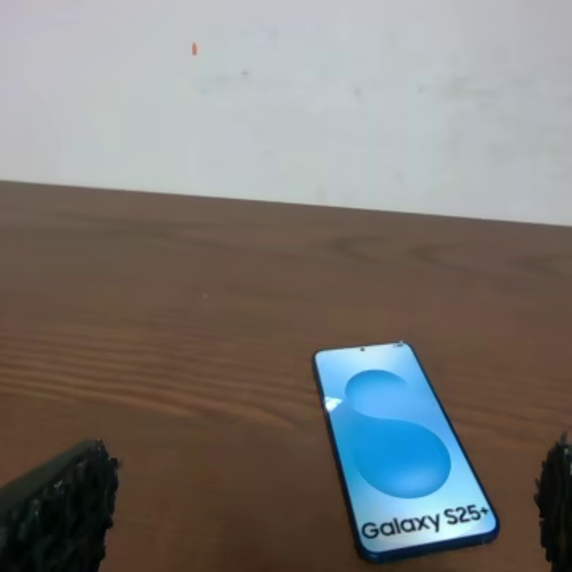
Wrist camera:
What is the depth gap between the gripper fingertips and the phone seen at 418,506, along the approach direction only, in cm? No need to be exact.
12 cm
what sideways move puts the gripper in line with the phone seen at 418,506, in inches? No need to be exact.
2 in to the right
